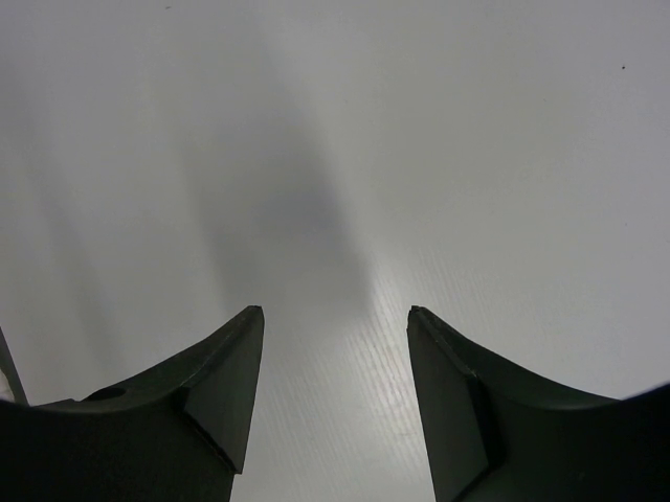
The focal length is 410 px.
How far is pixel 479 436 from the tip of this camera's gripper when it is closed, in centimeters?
7.9

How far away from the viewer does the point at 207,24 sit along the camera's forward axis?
326 mm

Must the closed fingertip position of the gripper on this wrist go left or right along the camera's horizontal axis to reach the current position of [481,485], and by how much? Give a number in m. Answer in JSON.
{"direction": "right", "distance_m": 0.029}

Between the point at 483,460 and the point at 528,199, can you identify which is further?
the point at 528,199

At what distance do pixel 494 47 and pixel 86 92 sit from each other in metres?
0.330

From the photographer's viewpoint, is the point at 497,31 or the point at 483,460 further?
the point at 497,31

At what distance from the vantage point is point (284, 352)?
1.067 ft

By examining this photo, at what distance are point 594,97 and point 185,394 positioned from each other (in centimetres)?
38.3

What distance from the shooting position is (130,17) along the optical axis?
12.77 inches

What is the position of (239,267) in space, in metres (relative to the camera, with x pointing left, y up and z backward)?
(0.082, -0.009, -0.325)

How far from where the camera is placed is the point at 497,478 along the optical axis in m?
0.069

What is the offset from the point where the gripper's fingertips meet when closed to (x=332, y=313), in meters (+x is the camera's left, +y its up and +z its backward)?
(0.005, -0.024, -0.178)

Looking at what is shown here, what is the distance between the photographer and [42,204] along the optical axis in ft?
1.055

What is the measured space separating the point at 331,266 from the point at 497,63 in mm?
213

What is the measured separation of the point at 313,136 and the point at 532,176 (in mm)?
179

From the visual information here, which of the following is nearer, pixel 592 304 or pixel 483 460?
pixel 483 460

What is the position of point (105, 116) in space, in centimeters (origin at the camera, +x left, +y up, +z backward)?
(18.8, 11.1, -32.3)

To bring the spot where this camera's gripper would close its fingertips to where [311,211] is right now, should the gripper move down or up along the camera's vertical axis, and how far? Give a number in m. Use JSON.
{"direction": "up", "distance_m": 0.057}

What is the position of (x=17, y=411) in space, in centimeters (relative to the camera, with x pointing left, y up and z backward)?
(3.2, -1.5, -4.0)

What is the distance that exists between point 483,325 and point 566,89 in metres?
0.205

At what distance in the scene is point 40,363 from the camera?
321 mm

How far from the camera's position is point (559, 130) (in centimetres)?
33.3

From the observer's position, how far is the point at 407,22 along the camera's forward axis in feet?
1.084

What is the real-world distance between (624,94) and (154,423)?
0.409m

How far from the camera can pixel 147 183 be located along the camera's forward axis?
324mm
